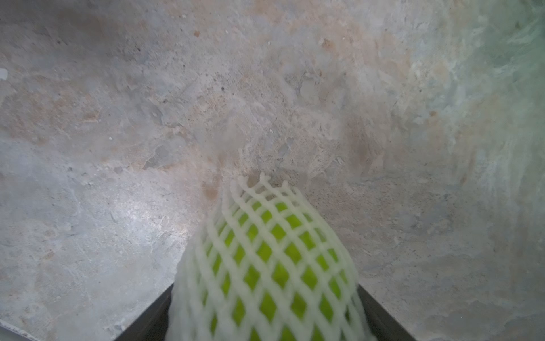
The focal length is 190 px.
depth to the point at x=122, y=149 (cm) = 12.5
measured depth of the point at x=429, y=244 (cm) = 15.3
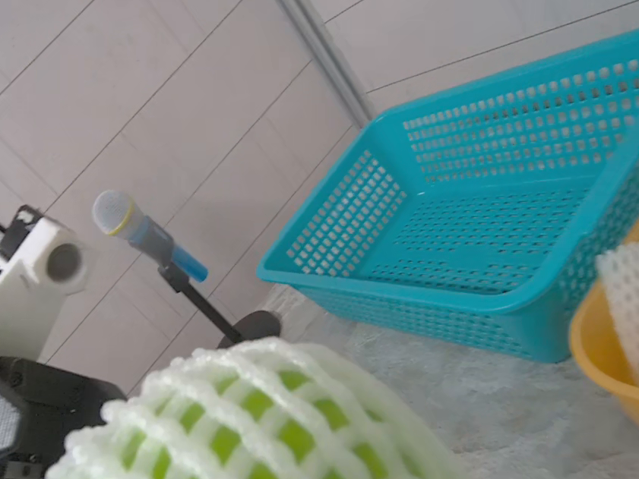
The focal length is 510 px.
depth to the point at x=567, y=41 (cm) = 61.6
measured depth of the point at x=637, y=60 (cm) = 44.1
